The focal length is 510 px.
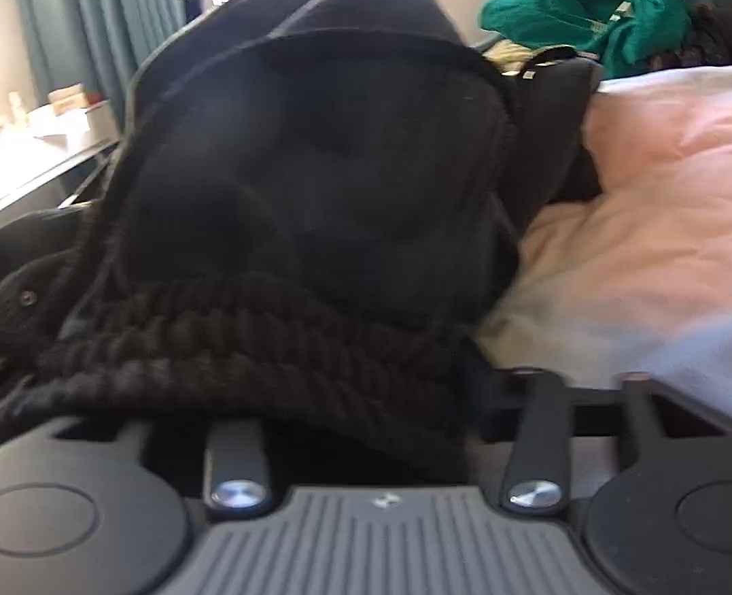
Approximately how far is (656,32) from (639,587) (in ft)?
4.075

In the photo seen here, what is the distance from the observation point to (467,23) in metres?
1.520

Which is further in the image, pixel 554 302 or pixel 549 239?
pixel 549 239

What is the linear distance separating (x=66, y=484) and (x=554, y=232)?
10.18 inches

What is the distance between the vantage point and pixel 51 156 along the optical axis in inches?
54.22

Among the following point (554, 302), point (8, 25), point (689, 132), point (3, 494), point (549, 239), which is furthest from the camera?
point (8, 25)

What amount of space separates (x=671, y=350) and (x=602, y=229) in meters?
0.104

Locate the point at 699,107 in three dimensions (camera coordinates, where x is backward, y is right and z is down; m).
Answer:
(-0.335, 0.280, -0.154)

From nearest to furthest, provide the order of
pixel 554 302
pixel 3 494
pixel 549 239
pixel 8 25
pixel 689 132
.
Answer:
1. pixel 3 494
2. pixel 554 302
3. pixel 549 239
4. pixel 689 132
5. pixel 8 25

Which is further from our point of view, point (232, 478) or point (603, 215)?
point (603, 215)

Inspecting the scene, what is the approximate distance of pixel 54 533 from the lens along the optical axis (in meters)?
0.048

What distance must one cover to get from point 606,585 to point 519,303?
0.587 feet

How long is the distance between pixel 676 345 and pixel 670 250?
7.2 centimetres

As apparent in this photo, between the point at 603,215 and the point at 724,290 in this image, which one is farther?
the point at 603,215

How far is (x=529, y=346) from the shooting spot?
0.631ft

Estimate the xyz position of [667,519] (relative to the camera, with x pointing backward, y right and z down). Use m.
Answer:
(-0.051, 0.037, 0.029)

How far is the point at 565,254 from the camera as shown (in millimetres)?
242

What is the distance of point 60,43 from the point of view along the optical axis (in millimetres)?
1571

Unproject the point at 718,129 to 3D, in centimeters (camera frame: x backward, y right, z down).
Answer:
(-30.1, 26.8, -12.2)

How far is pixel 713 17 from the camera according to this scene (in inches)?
34.44

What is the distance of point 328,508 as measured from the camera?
0.199 ft

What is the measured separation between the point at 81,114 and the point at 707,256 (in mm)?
1802

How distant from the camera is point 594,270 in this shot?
0.719ft
